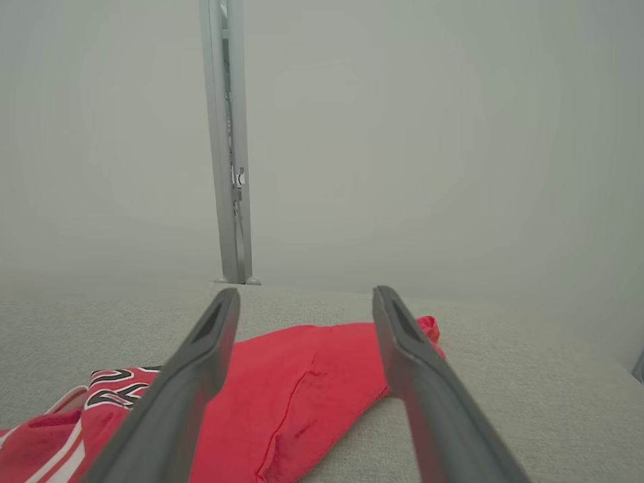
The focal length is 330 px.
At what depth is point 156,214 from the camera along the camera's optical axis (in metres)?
0.730

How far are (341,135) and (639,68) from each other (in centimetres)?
53.1

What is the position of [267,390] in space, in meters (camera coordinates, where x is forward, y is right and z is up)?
(0.225, -0.038, -0.103)

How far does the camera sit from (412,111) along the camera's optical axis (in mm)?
633

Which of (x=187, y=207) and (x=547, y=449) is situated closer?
(x=547, y=449)

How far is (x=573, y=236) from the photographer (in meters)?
0.692

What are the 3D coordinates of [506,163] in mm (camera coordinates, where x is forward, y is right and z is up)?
(653, 353, 150)

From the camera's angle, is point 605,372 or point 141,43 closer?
point 605,372

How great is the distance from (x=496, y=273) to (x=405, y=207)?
24.7 cm

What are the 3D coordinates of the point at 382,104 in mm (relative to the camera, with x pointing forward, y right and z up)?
(632, 112, 258)

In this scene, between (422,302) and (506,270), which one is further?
(506,270)

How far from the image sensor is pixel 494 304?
0.495m

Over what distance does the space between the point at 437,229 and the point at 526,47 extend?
356 millimetres

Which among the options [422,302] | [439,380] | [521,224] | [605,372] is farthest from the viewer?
[521,224]

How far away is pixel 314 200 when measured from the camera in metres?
0.709

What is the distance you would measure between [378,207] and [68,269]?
784mm

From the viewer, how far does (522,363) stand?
355mm

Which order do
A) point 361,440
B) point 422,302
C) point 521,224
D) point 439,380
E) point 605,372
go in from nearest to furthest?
point 439,380 → point 361,440 → point 605,372 → point 422,302 → point 521,224

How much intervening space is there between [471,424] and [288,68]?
67.0 cm

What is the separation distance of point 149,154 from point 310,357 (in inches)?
24.38

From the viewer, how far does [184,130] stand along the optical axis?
66.1 centimetres

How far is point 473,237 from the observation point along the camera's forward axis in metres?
0.709

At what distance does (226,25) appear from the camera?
60.2 centimetres
